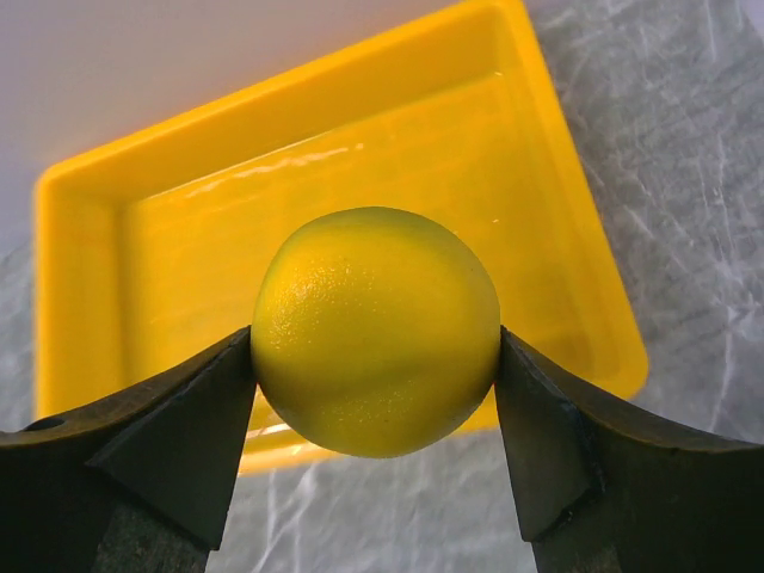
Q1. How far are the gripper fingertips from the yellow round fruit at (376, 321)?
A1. ~3.1 cm.

